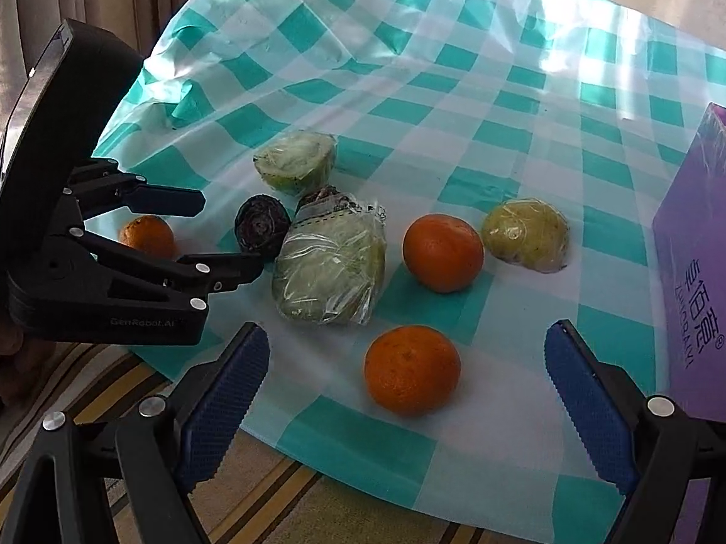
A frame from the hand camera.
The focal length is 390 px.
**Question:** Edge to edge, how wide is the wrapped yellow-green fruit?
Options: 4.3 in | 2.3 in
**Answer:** 2.3 in

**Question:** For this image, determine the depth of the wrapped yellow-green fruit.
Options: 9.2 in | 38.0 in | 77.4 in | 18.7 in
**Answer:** 9.2 in

